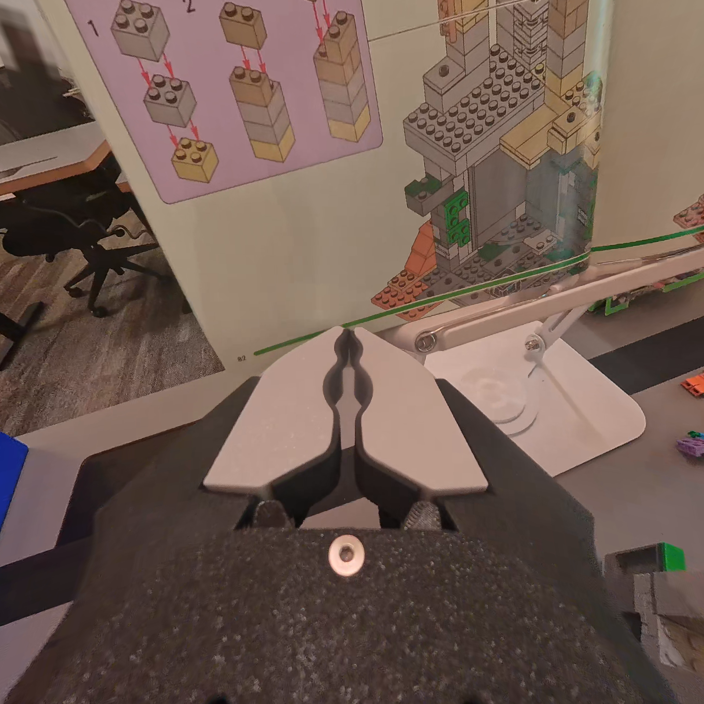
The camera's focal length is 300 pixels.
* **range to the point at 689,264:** 5.9 inches
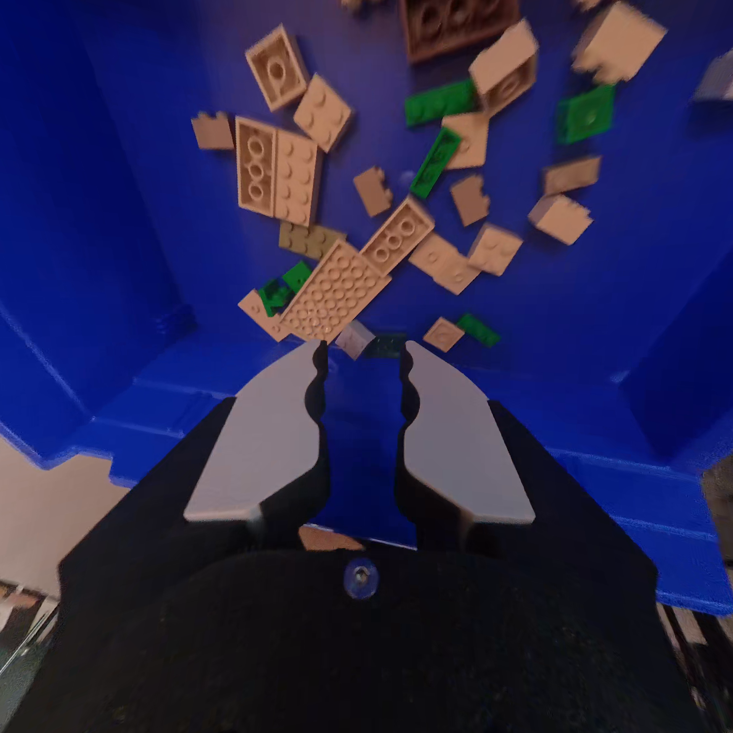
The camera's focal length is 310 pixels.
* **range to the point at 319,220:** 5.8 inches
